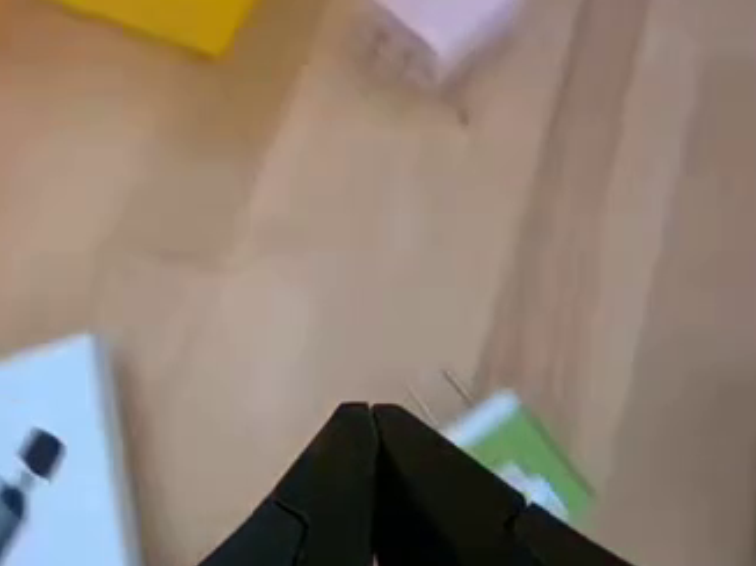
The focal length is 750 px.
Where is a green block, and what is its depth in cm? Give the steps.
Position in the image: (520, 455)
Endpoints: (471, 408), (588, 502)
Size in pixels = sqrt((588 - 471)^2 + (502 - 408)^2) = 150 px
Actual size: about 4.0 cm
Depth = focal length * actual size / size in pixels = 750 * 4.0 / 150 = 20.0 cm
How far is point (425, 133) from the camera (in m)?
0.277
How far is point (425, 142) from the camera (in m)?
0.276
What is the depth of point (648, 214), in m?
0.260
